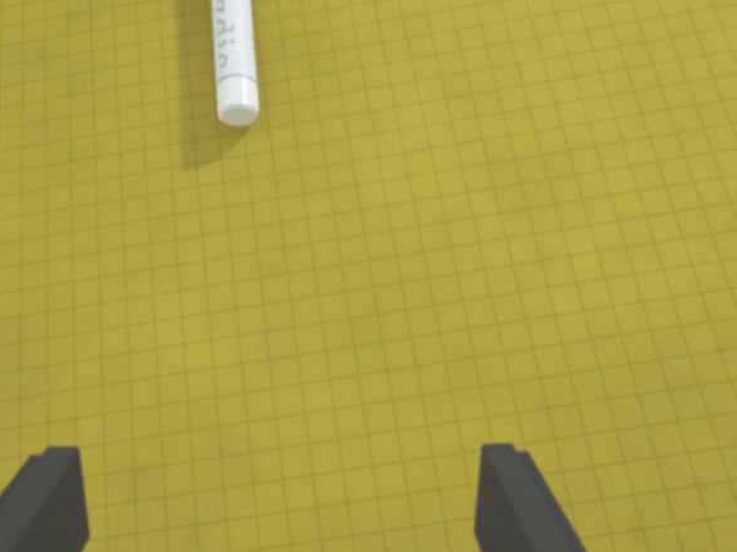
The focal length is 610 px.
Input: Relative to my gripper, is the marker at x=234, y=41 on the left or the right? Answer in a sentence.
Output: To line up with the marker at x=234, y=41, the gripper must shift left.
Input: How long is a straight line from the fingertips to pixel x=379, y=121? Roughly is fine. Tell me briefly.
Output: Distance from the fingertips to pixel x=379, y=121: 5 in.
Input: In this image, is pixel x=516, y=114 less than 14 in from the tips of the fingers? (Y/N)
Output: Y
